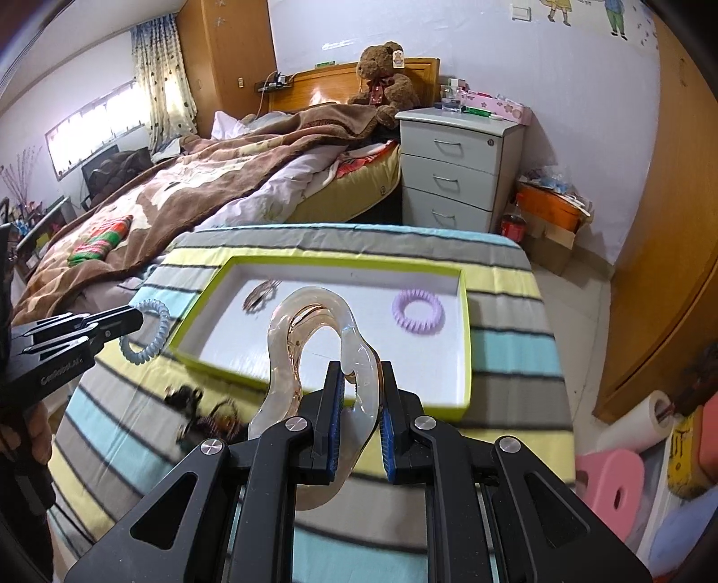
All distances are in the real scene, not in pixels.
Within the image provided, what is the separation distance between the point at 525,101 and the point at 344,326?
133.7 centimetres

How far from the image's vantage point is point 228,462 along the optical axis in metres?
0.06

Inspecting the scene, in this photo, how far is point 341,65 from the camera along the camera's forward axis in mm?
1206

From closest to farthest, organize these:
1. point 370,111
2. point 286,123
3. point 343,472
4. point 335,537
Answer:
point 343,472, point 335,537, point 370,111, point 286,123

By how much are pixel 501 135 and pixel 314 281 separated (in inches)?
30.34

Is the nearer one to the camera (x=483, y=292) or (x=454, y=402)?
(x=454, y=402)

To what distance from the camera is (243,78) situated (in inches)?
58.29

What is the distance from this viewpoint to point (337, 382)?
9.9cm

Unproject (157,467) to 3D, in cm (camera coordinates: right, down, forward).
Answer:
(-18.6, 15.4, 17.2)

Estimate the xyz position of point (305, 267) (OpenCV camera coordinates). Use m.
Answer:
(-0.059, -0.039, 0.316)

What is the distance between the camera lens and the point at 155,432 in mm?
197

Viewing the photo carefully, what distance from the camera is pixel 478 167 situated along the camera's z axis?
784 millimetres

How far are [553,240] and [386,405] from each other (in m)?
1.13

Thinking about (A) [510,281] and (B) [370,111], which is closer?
(A) [510,281]

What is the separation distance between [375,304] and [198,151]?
6.193 feet

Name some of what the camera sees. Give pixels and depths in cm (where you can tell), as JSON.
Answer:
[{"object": "bed", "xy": [180, 180]}, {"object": "purple spiral tie", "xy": [418, 311]}, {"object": "grey nightstand", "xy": [458, 166], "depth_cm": 82.8}]

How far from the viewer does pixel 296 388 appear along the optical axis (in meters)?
0.11

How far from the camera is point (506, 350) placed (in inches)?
9.20
